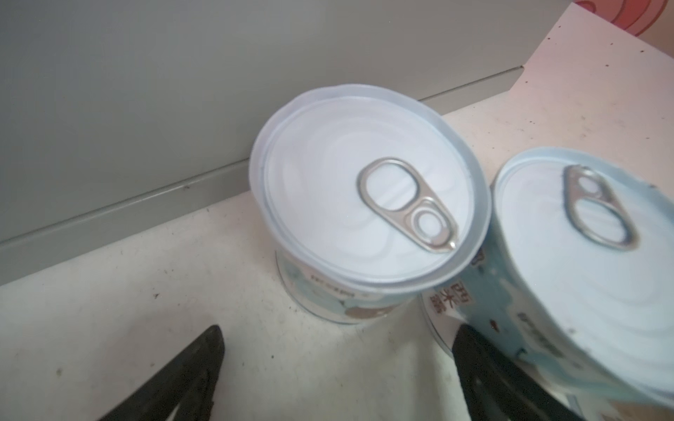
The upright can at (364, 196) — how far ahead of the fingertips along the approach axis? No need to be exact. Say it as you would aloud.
Six millimetres.
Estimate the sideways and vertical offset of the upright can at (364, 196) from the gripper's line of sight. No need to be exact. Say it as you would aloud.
Right by nine millimetres, then up by fifty-seven millimetres.
